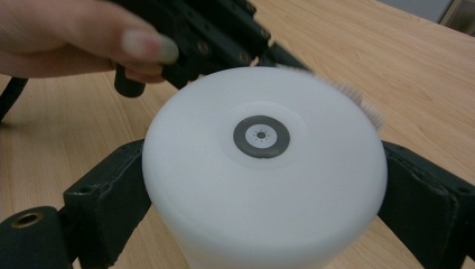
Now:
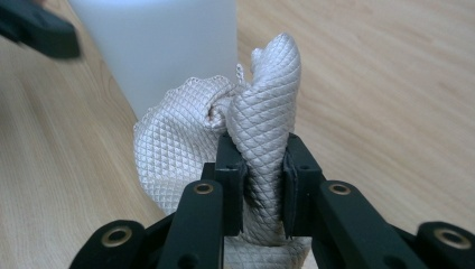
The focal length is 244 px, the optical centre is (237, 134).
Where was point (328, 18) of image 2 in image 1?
[384, 102]
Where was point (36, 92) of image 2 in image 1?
[76, 156]
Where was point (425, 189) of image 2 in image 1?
out of view
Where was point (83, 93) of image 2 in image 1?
hidden
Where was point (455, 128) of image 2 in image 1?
out of view
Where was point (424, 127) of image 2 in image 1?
out of view
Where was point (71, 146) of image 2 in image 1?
hidden
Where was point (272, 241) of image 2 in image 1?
out of view
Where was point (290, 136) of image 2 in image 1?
on the gripper
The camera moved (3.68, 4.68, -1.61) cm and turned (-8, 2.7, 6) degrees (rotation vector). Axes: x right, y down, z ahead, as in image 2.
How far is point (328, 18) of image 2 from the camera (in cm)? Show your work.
In image 1: (384, 102)
Lens distortion: small
With the camera's turn undone = (384, 102) rotated by (8, -2.7, -6) degrees = (367, 53)
Shift in x = 367 - 328 = 39 px
Pixels from centre = 367 - 237 = 130 px
Depth = (focal length * move right - pixels from centre * move ahead) / shift = (244 * 3.68 - 130 * (-1.61)) / 39 = (897.92 - (-209.3)) / 39 = 1107.22 / 39 = 28.4 cm
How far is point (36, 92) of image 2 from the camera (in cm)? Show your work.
In image 1: (76, 156)
Lens distortion: small
With the camera's turn undone = (76, 156) rotated by (8, -2.7, -6) degrees = (62, 140)
Shift in y = 140 - 92 = 48 px
Pixels from centre = 140 - 134 = 6 px
Depth = (focal length * move down - pixels from centre * move ahead) / shift = (244 * 4.68 - 6 * (-1.61)) / 48 = (1141.92 - (-9.66)) / 48 = 1151.58 / 48 = 24.0 cm
